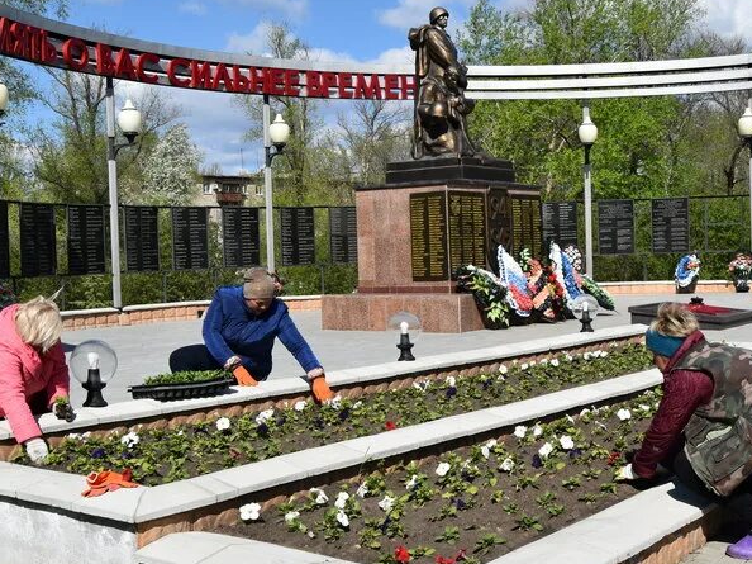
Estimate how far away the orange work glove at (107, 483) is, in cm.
465.6
